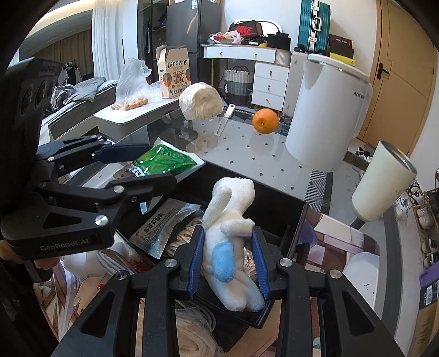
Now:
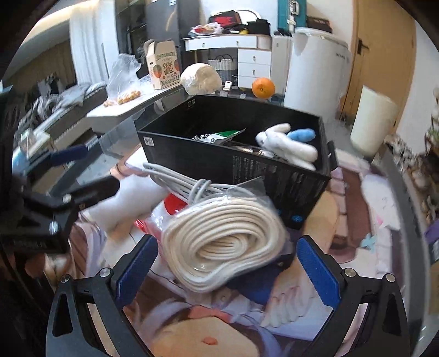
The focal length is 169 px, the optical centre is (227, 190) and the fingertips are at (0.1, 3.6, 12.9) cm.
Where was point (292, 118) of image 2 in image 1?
[267, 200]
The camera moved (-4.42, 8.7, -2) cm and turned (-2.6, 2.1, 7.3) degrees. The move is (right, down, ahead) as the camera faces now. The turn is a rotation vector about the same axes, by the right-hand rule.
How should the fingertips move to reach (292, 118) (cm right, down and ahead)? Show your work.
Match in image 1: (267, 200)
Lens distortion: too large to triangulate
Depth ≈ 18.9 cm
Right of the camera ≈ 8.2 cm
Down from the camera ≈ -9.1 cm
Offset = (right, down, depth) − fingertips = (8.2, -9.1, 18.9) − (0.1, 3.6, 12.9) = (8.1, -12.7, 6.0) cm
Between the fingers? no
